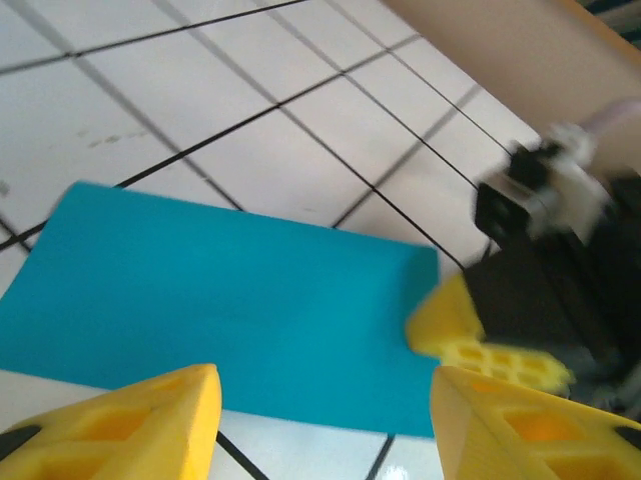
**Question:** Give me the depth of the spot at <463, 174>. Round it.
**Answer:** About 37 cm from the camera.

**Question:** Depth to the spot at <608, 318>, please. Round it.
**Answer:** Its depth is about 15 cm.

**Question:** Checking: how far is the spot at <497, 48> from my camera right now? Round it.
**Answer:** Depth: 51 cm.

